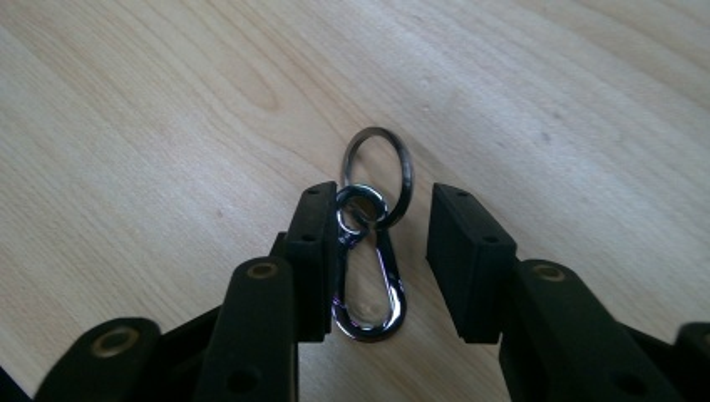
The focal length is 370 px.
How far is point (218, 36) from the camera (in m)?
0.126
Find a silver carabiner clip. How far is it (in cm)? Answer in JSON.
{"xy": [369, 332], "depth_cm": 11.4}
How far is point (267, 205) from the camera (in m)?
0.121
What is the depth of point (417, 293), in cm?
11.4
